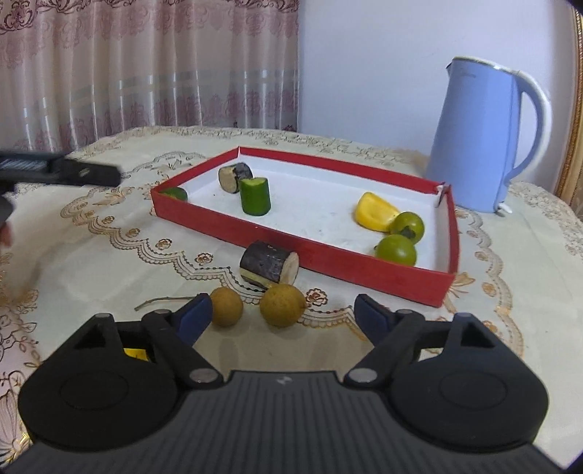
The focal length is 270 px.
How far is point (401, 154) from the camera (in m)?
0.54
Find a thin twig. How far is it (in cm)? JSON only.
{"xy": [164, 298], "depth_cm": 19.5}
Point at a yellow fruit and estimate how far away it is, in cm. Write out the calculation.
Position in the image: (227, 305)
Endpoints: (225, 287), (228, 326)
Span in pixels = sqrt((228 - 225)^2 + (326 - 287)^2) = 39 px
Real span: about 2.6 cm
Distance from the camera = focal length * real span / span in pixels = 270 * 2.6 / 39 = 18.0 cm
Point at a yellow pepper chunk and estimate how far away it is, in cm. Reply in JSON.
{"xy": [373, 213], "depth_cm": 26.8}
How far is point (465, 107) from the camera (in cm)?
29.8
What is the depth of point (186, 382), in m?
0.05
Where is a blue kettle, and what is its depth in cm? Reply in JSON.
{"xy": [474, 147], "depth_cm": 30.8}
